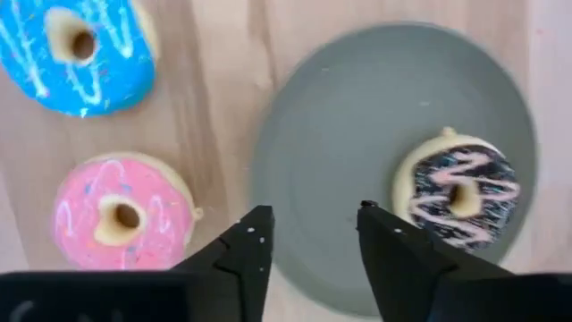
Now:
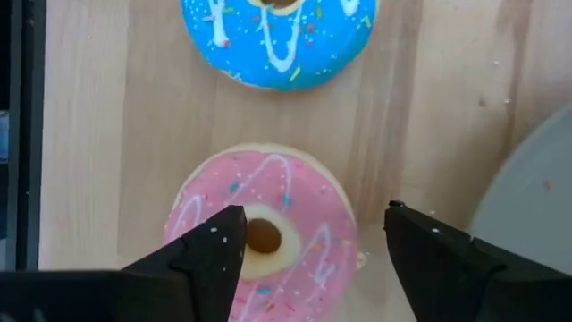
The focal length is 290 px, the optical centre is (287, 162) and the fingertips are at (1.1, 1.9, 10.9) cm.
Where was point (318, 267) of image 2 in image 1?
[160, 224]
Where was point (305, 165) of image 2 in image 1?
[132, 162]
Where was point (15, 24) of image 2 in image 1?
out of view
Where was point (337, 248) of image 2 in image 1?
[168, 208]
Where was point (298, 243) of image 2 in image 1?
[143, 212]
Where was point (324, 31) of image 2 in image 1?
[116, 71]
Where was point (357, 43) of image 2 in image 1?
[145, 72]
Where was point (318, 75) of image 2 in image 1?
[126, 99]
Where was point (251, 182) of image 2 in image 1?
[97, 182]
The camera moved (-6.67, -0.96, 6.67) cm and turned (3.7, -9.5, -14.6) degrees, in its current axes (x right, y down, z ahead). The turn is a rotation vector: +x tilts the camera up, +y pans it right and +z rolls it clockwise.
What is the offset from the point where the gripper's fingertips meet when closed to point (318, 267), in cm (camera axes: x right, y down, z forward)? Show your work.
Same point in image 1: (160, 224)
Lens distortion: small
Corrected for the turn = (160, 224) rotated by (-3.7, 9.5, 14.6) degrees = (199, 213)
Disparity in x = 199 - 318 = -119 px
Pixels from centre = 199 - 287 = -88 px
Depth = (focal length × move right - pixels from centre × move ahead) / disparity = (290 × (-6.67) - (-88) × 6.67) / (-119) = (-1934.3 - (-586.96)) / (-119) = -1347.34 / (-119) = 11.3 cm
Right of the camera = (x - centre x) × depth / focal length = (318 - 287) × 11.3 / 290 = 1.2 cm
Down from the camera = (y - centre y) × depth / focal length = (267 - 162) × 11.3 / 290 = 4.1 cm
From the fingertips = (right, down, depth) - fingertips = (1.2, 4.1, 11.3) - (1.1, 1.9, 10.9) = (0.1, 2.2, 0.4) cm
Is that point where the fingertips would close? no
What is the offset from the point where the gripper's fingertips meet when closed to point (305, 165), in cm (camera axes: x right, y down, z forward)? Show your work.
Same point in image 1: (132, 162)
Lens distortion: small
Corrected for the turn = (132, 162) rotated by (-3.7, 9.5, 14.6) degrees = (191, 149)
Disparity in x = 191 - 305 = -114 px
Pixels from centre = 191 - 287 = -96 px
Depth = (focal length × move right - pixels from centre × move ahead) / disparity = (290 × (-6.67) - (-96) × 6.67) / (-114) = (-1934.3 - (-640.32)) / (-114) = -1293.98 / (-114) = 11.4 cm
Right of the camera = (x - centre x) × depth / focal length = (305 - 287) × 11.4 / 290 = 0.7 cm
Down from the camera = (y - centre y) × depth / focal length = (165 - 162) × 11.4 / 290 = 0.1 cm
From the fingertips = (right, down, depth) - fingertips = (0.7, 0.1, 11.4) - (1.1, 1.9, 10.9) = (-0.4, -1.8, 0.5) cm
Is that point where the fingertips would close? maybe
